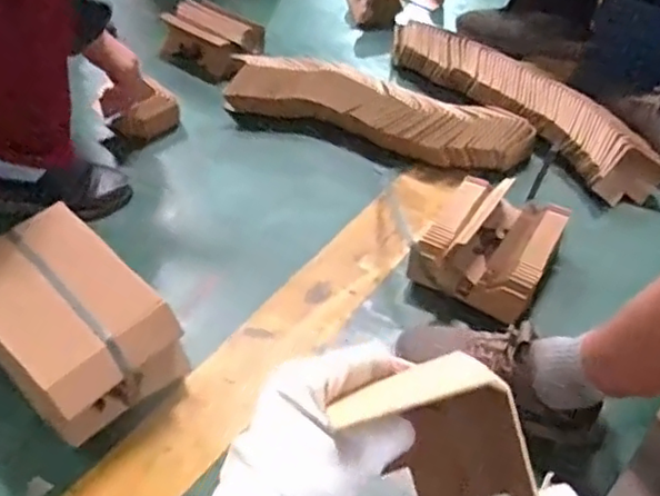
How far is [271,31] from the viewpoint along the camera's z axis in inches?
60.19

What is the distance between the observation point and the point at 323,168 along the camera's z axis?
121.2 centimetres

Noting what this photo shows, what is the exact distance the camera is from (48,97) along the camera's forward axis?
3.287ft

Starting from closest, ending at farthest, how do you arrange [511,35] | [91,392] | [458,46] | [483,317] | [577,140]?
[91,392]
[483,317]
[577,140]
[458,46]
[511,35]

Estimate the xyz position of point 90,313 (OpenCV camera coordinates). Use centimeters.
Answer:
(-27.1, 7.4, 80.0)

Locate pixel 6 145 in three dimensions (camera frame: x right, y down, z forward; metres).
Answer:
(-0.465, -0.148, 1.016)

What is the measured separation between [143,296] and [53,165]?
1.187 ft

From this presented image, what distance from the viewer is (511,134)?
1.182 m

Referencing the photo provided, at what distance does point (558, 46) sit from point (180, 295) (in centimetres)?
95.1

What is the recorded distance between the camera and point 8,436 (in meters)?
0.817

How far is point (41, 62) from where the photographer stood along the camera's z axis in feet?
3.192

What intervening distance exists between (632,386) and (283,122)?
772 millimetres

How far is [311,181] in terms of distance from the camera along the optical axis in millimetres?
1188

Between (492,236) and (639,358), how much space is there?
1.287ft

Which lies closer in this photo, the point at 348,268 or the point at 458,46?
the point at 348,268

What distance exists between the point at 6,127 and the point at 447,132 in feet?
2.221

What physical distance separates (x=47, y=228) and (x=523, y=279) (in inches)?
24.13

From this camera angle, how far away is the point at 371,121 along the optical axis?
1.221 metres

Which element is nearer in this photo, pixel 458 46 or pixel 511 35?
pixel 458 46

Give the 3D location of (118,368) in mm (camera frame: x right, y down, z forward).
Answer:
(-235, 134, 785)

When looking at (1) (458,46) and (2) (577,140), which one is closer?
(2) (577,140)

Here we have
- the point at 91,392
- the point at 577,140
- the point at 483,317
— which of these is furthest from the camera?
the point at 577,140

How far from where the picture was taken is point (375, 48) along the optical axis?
1.500 metres
